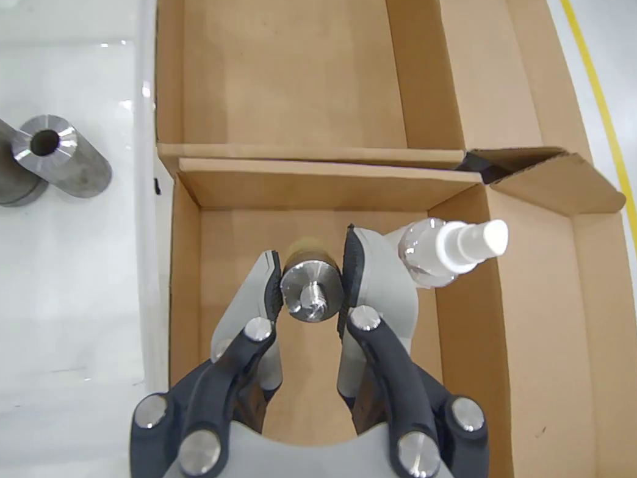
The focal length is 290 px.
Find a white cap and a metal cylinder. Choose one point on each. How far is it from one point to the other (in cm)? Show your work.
White cap: pixel (464, 245), depth: about 13.1 cm
Metal cylinder: pixel (46, 144), depth: about 17.6 cm
Offset across the image: about 24.8 cm
Depth offset = 17.6 - 13.1 = 4.5 cm
Total distance = sqrt(offset across the image^2 + depth offset^2) = sqrt(24.8^2 + 4.5^2) = 25.2 cm
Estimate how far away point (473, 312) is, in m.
0.227
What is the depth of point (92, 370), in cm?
20.4
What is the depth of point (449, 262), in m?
0.142
